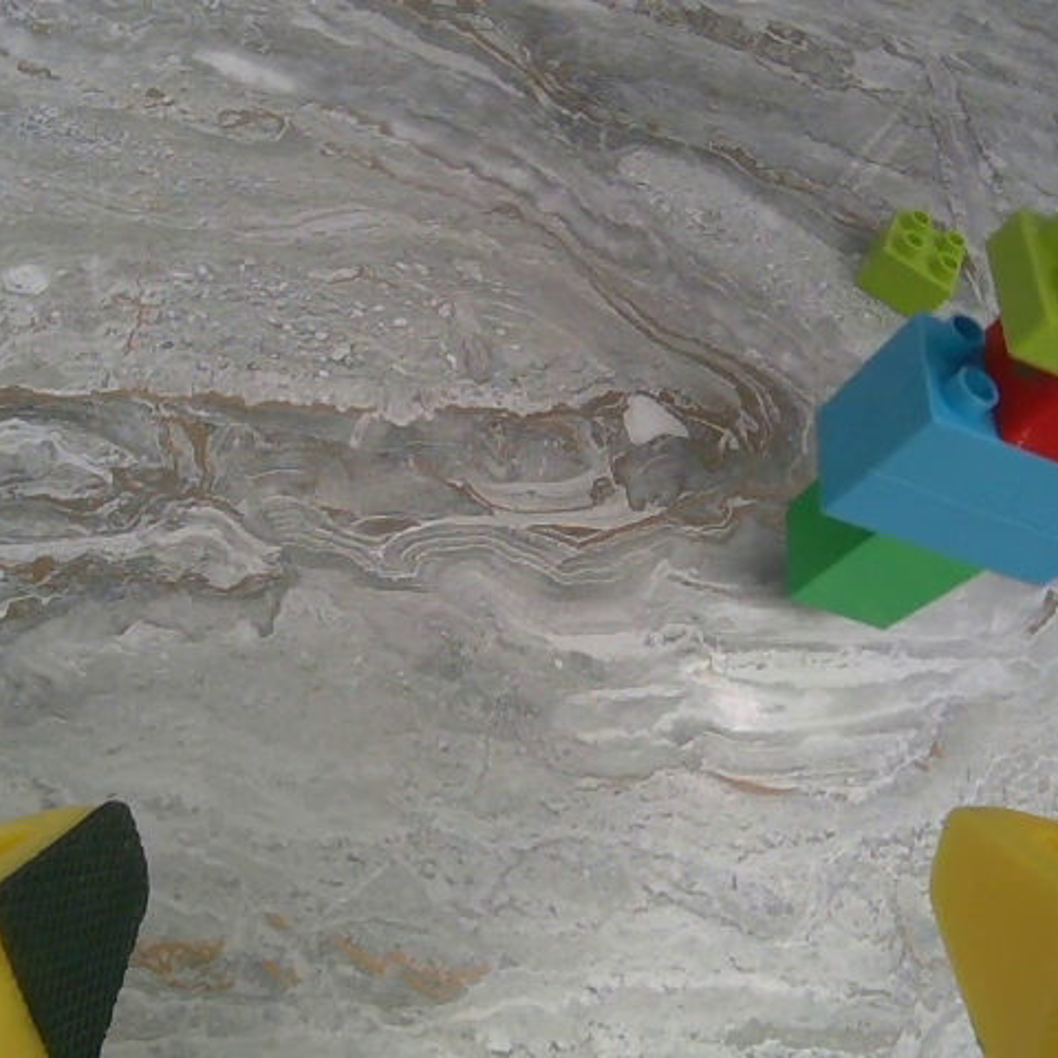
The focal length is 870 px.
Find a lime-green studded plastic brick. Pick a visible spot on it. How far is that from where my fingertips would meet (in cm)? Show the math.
Where the fingertips would meet: at (532, 855), depth ≈ 9.3 cm
Lime-green studded plastic brick: at (913, 263), depth ≈ 32.5 cm
Forward = object depth − fingertip depth = 32.5 − 9.3 = 23.2 cm
Right of the fingertips ≈ 14.8 cm
Down from the fingertips ≈ -13.6 cm
Distance = √(forward² + right² + down²) = √(23.2² + 14.8² + (-13.6)²) = 30.7 cm
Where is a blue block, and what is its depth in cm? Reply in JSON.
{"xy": [918, 468], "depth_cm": 18.2}
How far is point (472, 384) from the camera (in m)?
0.26
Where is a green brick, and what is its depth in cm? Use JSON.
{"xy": [858, 574], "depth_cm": 22.8}
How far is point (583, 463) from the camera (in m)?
0.26
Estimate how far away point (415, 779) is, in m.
0.20
